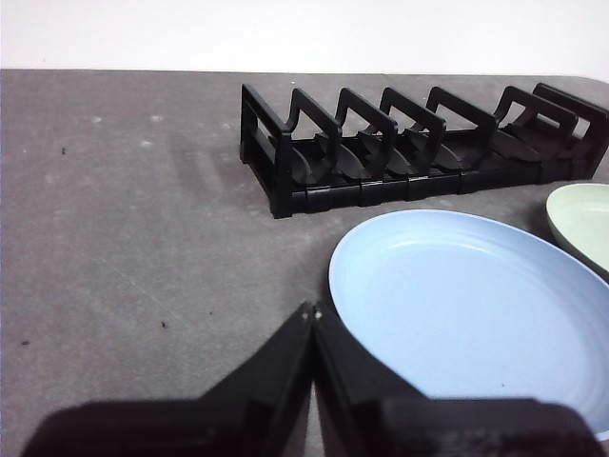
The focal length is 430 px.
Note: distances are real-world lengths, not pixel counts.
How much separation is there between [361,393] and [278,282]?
0.23 metres

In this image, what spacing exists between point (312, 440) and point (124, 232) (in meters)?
0.21

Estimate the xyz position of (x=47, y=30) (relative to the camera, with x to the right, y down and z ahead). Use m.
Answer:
(-0.359, -0.269, 0.586)

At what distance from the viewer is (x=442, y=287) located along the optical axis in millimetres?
315

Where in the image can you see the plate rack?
[419, 144]

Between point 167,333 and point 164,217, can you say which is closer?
point 167,333

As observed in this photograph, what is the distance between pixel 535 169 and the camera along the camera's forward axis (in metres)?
0.47

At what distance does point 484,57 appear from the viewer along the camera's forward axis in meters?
0.88

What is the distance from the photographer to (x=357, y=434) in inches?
2.75

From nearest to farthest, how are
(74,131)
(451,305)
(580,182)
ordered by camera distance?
1. (451,305)
2. (74,131)
3. (580,182)

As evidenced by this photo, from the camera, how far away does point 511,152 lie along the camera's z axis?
1.673 ft

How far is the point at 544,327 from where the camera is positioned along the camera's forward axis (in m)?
0.29

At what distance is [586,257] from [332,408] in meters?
0.32

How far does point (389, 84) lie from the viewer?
0.75 meters

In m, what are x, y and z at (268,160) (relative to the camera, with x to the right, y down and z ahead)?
(-0.038, -0.060, 0.376)

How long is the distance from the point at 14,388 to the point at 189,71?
0.57 metres

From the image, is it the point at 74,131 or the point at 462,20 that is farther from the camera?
the point at 462,20

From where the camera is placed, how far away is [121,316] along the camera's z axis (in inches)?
10.23

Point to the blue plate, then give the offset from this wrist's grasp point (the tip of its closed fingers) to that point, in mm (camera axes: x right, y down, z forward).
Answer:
(477, 308), offset (114, 28, 166)
